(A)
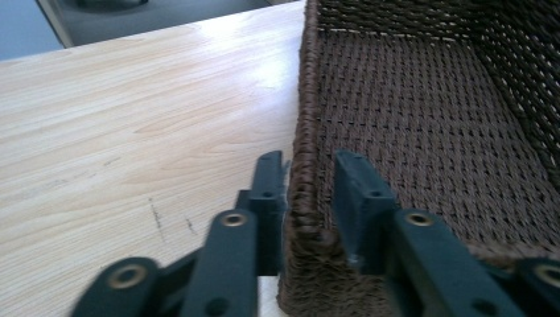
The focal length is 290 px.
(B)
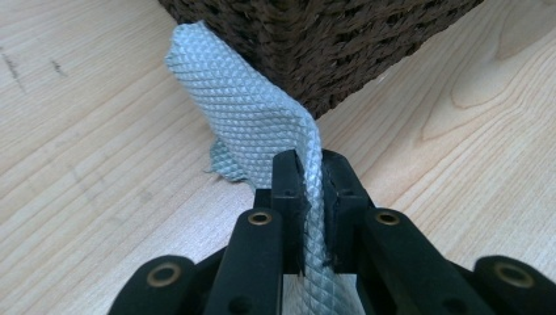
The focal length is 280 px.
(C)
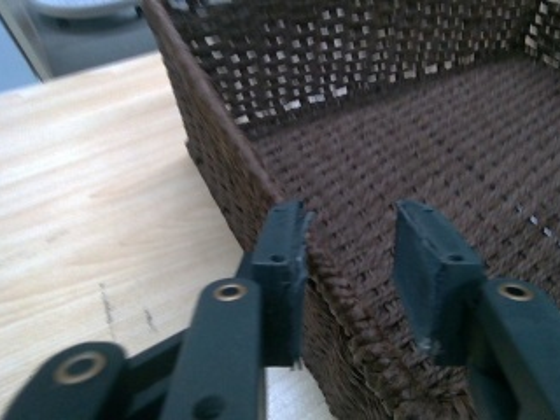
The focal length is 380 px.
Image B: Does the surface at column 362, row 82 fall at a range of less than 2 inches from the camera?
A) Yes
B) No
B
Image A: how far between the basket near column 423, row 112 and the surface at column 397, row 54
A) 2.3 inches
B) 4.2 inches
B
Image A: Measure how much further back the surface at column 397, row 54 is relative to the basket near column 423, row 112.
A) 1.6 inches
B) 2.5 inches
B
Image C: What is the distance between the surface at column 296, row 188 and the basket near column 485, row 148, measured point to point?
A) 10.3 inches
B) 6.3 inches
B
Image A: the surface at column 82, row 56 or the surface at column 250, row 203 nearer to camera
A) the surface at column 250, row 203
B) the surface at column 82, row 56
A
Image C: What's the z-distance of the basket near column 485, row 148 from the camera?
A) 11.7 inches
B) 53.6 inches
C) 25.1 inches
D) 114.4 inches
A
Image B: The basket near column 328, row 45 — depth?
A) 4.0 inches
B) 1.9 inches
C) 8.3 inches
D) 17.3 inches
A
